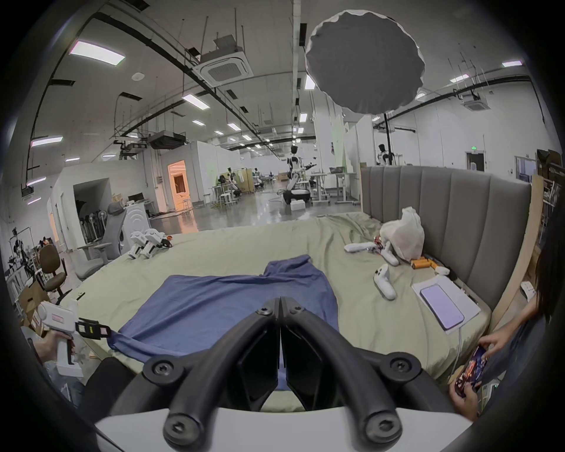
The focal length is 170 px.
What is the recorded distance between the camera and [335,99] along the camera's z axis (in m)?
1.002

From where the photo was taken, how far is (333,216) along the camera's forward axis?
3.793ft

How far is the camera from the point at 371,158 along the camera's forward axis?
95.34 inches

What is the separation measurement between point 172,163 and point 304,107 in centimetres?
621.8

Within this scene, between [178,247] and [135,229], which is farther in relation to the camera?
[135,229]

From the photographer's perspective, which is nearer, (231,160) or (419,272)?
(419,272)

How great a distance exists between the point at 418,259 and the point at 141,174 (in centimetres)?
873.7

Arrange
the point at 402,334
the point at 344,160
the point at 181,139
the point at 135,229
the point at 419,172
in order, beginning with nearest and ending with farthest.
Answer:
the point at 402,334
the point at 419,172
the point at 135,229
the point at 344,160
the point at 181,139

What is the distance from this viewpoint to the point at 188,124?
230.46 inches

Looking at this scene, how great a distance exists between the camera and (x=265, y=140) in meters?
6.900

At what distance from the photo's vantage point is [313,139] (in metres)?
6.335

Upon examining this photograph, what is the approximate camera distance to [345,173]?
11.835ft

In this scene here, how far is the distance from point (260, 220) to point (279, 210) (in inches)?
29.87

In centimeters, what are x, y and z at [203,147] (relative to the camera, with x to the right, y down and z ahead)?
(-333.0, -329.9, 602.8)

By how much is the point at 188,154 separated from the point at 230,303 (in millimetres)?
7558

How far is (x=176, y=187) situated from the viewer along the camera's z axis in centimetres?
637.0

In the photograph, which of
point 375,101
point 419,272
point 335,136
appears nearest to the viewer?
point 419,272

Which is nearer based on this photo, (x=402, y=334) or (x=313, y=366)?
(x=313, y=366)

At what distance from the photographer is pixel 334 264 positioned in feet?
1.957

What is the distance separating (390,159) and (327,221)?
894mm

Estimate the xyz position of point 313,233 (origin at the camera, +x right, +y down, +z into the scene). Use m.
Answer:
(0.172, 0.039, 0.928)

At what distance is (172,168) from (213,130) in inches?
99.30

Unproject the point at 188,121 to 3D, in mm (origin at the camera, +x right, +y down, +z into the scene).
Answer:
(-4247, -4729, 5784)
